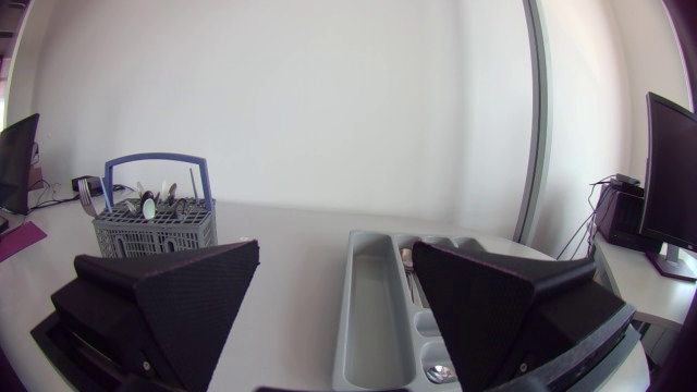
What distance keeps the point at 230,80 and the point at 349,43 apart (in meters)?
0.423

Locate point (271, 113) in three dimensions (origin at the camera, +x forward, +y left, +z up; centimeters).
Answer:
(77.2, 21.9, 22.9)

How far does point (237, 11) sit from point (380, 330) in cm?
101.8

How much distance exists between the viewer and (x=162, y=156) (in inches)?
13.22

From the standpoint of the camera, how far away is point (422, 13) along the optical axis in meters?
0.681

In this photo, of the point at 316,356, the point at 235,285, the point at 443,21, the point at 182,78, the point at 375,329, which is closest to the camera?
the point at 235,285

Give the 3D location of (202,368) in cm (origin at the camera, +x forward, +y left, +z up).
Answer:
(5.6, 4.6, -6.2)

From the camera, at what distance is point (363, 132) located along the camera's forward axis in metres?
0.775

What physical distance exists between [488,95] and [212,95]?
0.982 meters

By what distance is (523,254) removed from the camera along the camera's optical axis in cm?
50.1

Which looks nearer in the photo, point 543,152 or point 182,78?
point 543,152

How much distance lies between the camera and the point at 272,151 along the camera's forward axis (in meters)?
0.797

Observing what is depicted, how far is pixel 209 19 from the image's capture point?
27.49 inches

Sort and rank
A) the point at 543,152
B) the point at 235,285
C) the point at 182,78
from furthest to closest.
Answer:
the point at 182,78 > the point at 543,152 > the point at 235,285

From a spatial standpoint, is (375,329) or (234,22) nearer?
(375,329)

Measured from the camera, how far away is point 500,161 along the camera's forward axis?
0.772 metres

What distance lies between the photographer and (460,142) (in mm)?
767

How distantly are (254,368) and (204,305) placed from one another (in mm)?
233

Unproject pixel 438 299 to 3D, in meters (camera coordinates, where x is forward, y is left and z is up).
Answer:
(0.086, -0.040, -0.047)

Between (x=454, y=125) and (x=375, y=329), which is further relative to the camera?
(x=454, y=125)

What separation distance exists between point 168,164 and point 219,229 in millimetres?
463

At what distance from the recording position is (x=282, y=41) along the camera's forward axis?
720mm

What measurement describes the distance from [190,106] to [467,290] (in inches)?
38.34
